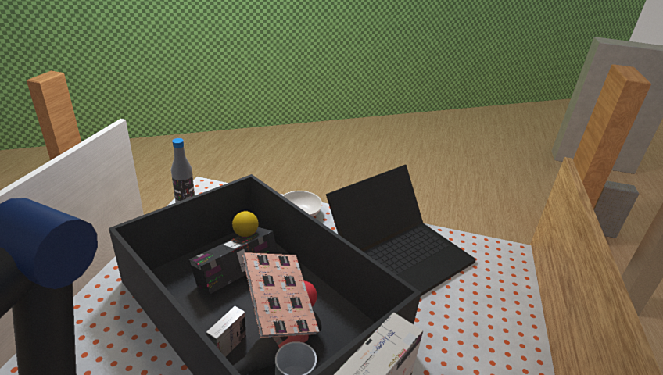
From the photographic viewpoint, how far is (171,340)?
96.7cm

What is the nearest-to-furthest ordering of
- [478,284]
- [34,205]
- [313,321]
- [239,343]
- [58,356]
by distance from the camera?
1. [34,205]
2. [58,356]
3. [313,321]
4. [239,343]
5. [478,284]

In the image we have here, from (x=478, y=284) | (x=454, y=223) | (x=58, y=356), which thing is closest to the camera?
(x=58, y=356)

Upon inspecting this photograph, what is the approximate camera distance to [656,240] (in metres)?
1.943

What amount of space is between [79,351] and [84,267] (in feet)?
1.619

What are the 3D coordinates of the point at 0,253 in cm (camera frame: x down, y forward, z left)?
(7.7, 52.6, 38.5)

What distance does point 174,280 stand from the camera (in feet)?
3.772

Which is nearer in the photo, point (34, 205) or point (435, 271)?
point (34, 205)

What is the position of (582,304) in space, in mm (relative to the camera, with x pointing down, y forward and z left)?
(239, 925, -512)

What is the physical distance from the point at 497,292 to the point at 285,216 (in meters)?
0.597

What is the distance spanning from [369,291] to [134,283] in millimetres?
545

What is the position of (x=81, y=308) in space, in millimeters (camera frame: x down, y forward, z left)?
(282, 1058, 584)

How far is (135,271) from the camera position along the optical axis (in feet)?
3.264

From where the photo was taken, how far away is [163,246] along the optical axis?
3.832ft

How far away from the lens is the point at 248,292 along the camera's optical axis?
3.711ft

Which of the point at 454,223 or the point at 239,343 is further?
the point at 454,223

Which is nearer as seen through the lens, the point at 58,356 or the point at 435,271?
the point at 58,356

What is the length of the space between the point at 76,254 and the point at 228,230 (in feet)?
2.434

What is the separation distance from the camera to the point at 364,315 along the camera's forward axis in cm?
109.5

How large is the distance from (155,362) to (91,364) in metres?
0.128

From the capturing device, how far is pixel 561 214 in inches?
45.52

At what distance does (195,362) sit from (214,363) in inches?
4.35

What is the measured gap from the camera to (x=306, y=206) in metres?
1.459
